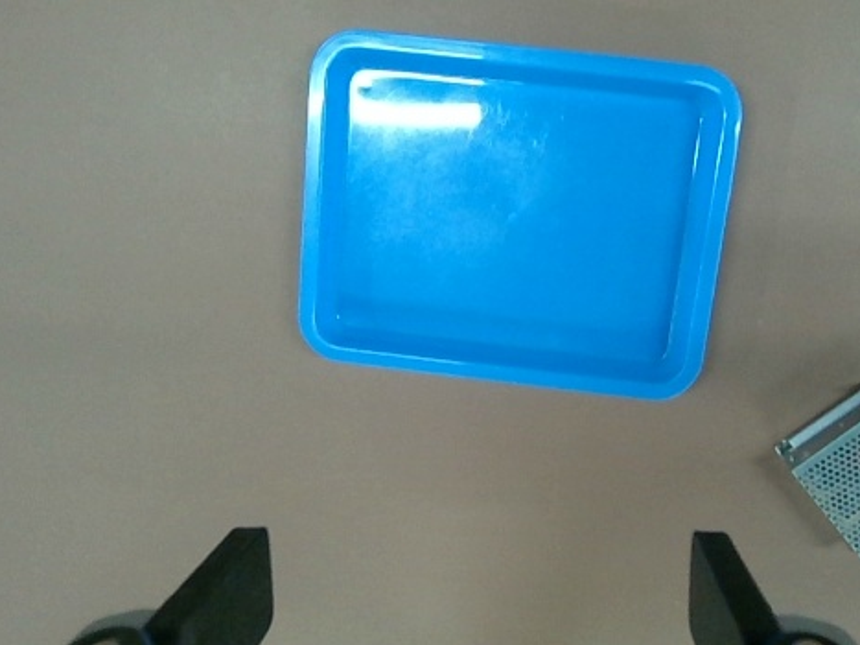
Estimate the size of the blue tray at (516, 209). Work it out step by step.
True size ≈ 33.1 cm
Edges: (306, 189), (721, 238)
Size in pixels = √((721 - 306)² + (238 - 189)²) = 418 px
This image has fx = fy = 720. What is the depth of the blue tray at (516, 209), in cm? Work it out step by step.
Depth = focal length · true size / size in pixels = 720 · 33.1 / 418 = 57.0 cm
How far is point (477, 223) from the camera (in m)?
0.592
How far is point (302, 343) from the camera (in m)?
0.620
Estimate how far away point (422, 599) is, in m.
0.665
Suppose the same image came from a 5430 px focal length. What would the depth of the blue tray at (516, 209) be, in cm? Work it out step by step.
Depth = focal length · true size / size in pixels = 5430 · 33.1 / 418 = 430.0 cm
